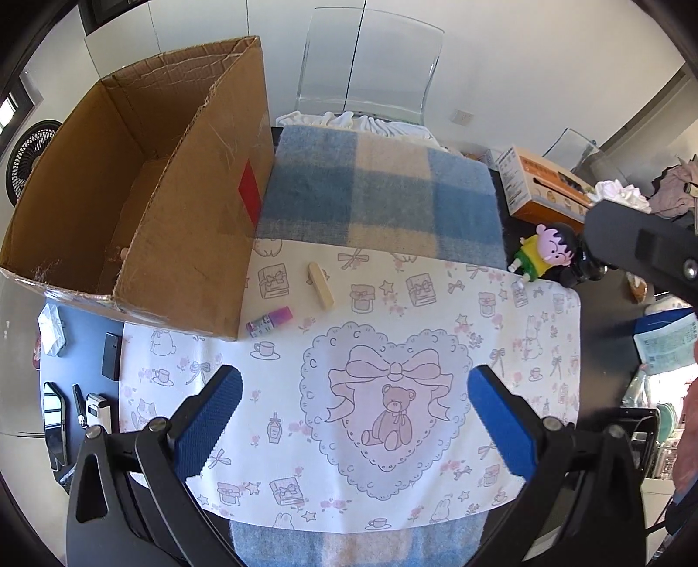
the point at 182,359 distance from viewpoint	28.9 cm
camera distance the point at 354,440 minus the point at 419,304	-5.7 cm
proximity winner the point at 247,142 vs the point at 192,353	The point at 247,142
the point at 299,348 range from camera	31.3 cm
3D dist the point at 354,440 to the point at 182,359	24.3 cm
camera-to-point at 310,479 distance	27.1 cm
